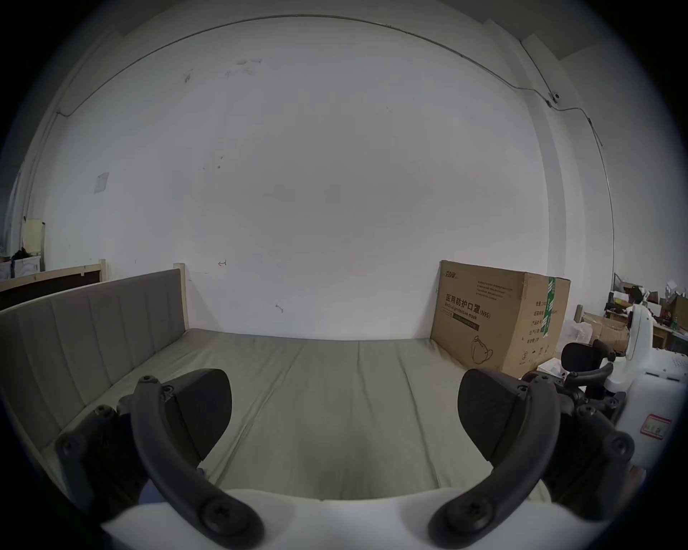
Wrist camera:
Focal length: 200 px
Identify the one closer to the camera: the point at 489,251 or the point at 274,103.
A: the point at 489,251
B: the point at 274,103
B
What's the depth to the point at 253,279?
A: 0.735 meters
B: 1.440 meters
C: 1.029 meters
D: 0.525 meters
C
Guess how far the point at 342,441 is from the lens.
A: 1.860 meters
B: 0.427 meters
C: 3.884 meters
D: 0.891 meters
B
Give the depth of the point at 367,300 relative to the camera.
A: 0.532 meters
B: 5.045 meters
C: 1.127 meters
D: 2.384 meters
C
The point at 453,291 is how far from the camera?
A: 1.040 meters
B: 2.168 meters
A
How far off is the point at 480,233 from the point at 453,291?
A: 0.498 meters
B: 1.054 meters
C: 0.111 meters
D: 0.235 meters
A
